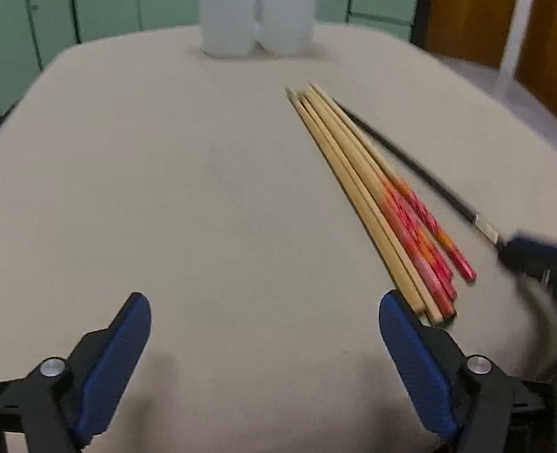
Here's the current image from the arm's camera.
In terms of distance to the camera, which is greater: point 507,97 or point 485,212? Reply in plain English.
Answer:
Of the pair point 507,97 and point 485,212, the one farther out is point 507,97.
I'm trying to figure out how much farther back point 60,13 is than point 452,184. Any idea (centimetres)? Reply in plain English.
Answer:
The distance from the camera to point 60,13 exceeds that to point 452,184 by 124.3 cm.
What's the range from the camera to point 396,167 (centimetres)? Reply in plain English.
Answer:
The depth of point 396,167 is 24.2 cm.
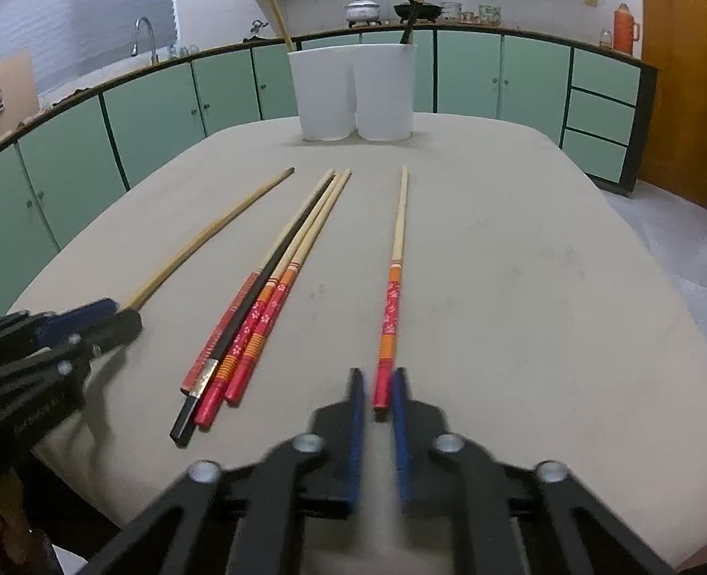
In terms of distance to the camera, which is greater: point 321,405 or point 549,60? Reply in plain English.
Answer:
Of the pair point 321,405 and point 549,60, the one farther out is point 549,60.
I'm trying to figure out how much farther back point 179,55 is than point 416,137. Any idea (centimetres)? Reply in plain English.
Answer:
The distance from the camera to point 179,55 exceeds that to point 416,137 by 119.5 cm.
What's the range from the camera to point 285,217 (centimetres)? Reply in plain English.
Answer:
The depth of point 285,217 is 24.8 cm.
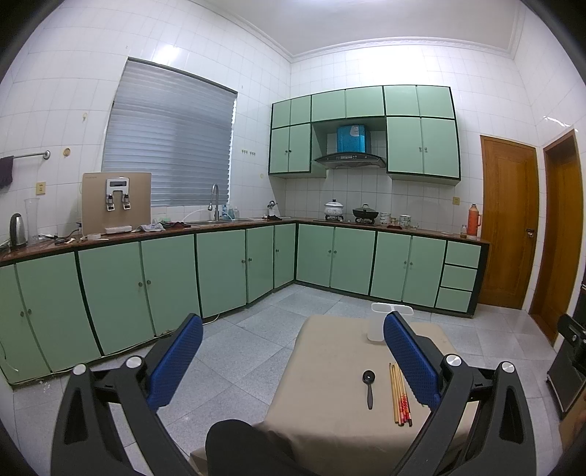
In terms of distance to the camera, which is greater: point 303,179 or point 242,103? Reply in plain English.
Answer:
Of the pair point 303,179 and point 242,103, the one farther out is point 303,179.
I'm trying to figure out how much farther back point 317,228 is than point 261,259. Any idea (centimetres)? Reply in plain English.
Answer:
The distance from the camera to point 317,228 exceeds that to point 261,259 by 35.2 cm.
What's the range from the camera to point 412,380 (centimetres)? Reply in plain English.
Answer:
The depth of point 412,380 is 8.0 cm.
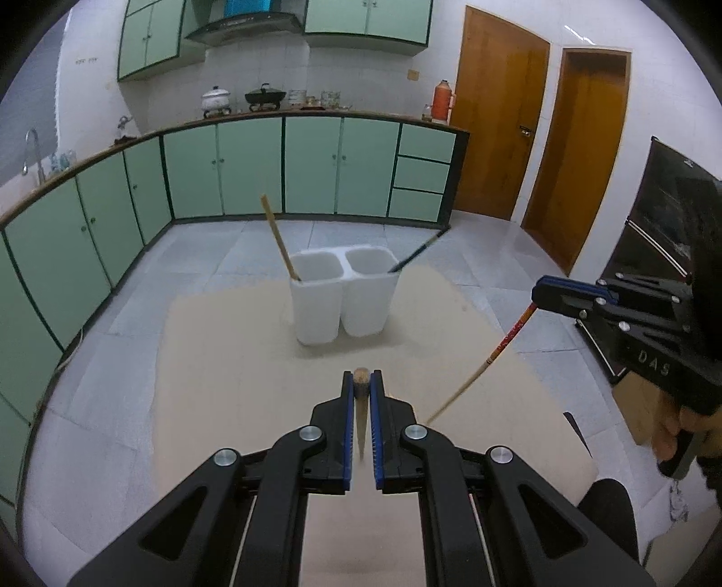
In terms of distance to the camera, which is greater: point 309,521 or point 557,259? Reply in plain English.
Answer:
Of the pair point 309,521 and point 557,259, the one farther out is point 557,259.
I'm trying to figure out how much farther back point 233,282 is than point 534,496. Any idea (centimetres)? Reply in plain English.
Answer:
The distance from the camera to point 233,282 exceeds that to point 534,496 by 125.1 cm.
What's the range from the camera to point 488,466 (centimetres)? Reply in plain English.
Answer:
The depth of point 488,466 is 6.2 cm.
